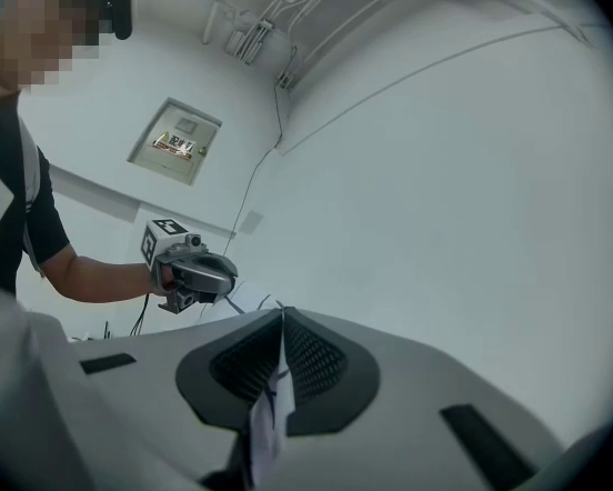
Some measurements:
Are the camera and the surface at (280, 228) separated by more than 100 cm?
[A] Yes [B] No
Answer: B
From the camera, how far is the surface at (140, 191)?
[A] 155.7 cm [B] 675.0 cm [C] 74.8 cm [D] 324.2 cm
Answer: C
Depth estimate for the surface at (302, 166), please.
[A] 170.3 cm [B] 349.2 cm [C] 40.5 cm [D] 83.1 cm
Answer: D
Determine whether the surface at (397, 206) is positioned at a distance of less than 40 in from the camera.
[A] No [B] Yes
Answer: B
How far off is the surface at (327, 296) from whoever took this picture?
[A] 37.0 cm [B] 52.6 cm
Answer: B
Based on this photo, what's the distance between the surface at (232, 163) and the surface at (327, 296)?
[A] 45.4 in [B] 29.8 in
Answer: A
